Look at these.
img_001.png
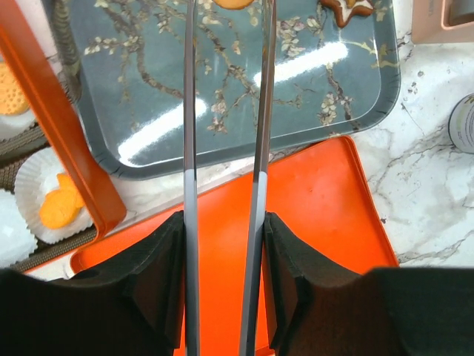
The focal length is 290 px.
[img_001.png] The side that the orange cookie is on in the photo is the left.
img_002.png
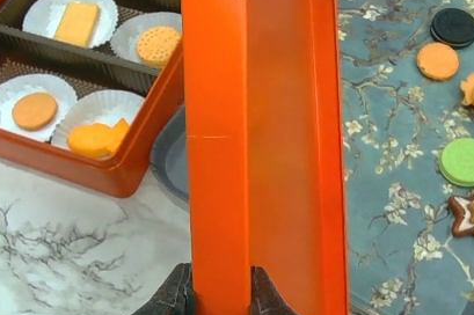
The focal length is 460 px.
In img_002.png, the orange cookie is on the right.
